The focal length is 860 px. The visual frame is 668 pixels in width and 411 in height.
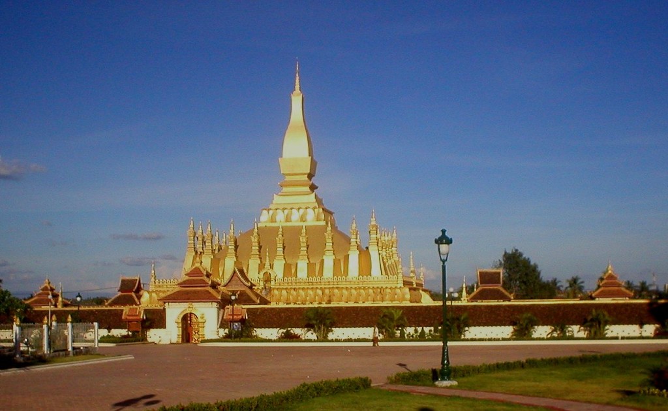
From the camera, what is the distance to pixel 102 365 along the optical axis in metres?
28.8

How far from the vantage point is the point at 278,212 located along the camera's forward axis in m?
59.2

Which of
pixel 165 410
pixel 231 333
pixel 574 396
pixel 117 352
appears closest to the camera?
pixel 165 410

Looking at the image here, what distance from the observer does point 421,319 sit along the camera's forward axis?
44.9m

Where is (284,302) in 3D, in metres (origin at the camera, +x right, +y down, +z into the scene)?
(-2.94, 5.81, 51.47)

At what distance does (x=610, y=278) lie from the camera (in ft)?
180

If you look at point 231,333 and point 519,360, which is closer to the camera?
point 519,360

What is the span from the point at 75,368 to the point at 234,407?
14.1 meters

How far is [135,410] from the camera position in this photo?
53.8 ft

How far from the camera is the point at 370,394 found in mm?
18312

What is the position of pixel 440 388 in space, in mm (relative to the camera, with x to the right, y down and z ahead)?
(2386, 4111, 19375)

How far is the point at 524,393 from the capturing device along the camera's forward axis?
731 inches

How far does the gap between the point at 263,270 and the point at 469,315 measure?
14888 millimetres

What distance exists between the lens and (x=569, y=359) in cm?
2567

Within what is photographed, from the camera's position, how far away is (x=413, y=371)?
22.4 meters

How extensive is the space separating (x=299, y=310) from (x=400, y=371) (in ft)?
73.7

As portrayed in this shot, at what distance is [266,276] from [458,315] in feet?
46.4

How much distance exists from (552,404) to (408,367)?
8831 millimetres

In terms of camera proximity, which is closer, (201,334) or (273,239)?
(201,334)

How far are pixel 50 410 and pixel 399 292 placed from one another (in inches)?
1380

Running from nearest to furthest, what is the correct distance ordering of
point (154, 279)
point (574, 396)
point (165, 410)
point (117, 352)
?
point (165, 410) → point (574, 396) → point (117, 352) → point (154, 279)

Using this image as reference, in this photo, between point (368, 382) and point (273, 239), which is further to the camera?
point (273, 239)

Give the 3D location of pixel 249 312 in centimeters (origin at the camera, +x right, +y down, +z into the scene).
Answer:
(-456, 574, 4650)
